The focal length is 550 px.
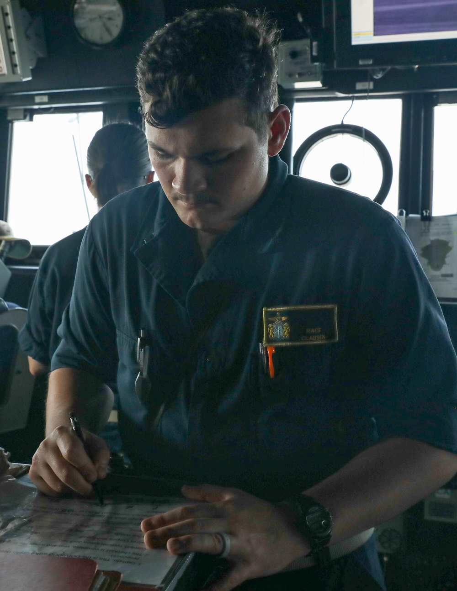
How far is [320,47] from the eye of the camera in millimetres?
2375

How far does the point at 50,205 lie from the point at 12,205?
27cm

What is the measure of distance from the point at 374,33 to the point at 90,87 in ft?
4.94

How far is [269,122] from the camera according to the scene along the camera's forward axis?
96cm

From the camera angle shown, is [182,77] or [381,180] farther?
[381,180]

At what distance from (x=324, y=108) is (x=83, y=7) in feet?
4.37

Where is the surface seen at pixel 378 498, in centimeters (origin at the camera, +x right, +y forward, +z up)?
(21, 77, -28)

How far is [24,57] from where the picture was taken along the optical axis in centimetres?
288

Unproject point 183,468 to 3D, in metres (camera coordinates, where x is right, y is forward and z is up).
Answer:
(-0.08, 0.96, -0.30)

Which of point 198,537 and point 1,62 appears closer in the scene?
point 198,537

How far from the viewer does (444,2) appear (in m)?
2.05

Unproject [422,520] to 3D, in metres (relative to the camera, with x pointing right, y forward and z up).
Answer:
(0.72, 2.05, -0.84)

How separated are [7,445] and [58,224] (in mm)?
1288

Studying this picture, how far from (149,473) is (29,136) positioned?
2.86 meters

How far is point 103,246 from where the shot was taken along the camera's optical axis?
1.11 metres

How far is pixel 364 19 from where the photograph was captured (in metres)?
2.18

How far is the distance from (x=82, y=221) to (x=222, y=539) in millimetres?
2810

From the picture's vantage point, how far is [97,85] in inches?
114

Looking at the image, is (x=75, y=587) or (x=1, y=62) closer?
(x=75, y=587)

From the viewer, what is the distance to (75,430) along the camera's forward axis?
847mm

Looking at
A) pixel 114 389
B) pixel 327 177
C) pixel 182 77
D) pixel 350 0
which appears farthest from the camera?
pixel 327 177

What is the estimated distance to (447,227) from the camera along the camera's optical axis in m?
2.27

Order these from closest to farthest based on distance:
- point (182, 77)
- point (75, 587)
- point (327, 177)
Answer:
point (75, 587) → point (182, 77) → point (327, 177)
